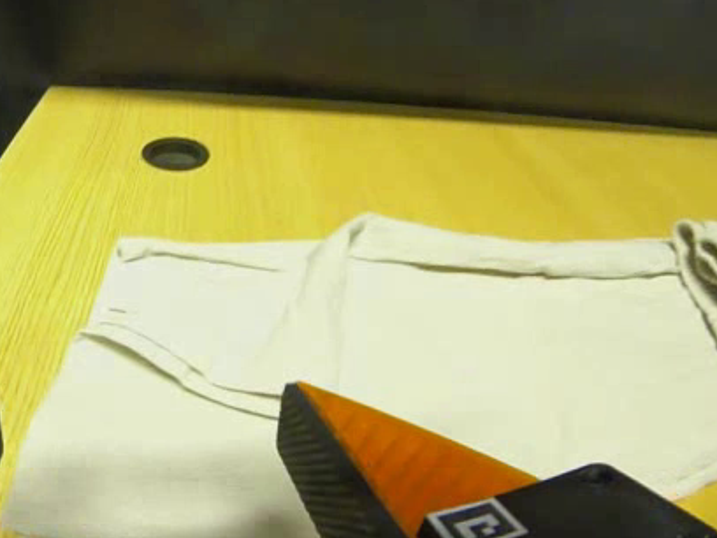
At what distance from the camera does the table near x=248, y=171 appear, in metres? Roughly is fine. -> 0.41 m.
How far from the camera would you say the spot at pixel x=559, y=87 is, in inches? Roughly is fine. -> 22 in.
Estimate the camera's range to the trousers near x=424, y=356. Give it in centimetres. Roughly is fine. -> 29 cm.
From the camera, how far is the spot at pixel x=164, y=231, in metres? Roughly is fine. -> 0.34 m.
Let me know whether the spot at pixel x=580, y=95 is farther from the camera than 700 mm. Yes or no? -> No.
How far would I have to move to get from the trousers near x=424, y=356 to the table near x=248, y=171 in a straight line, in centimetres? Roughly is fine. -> 22 cm.
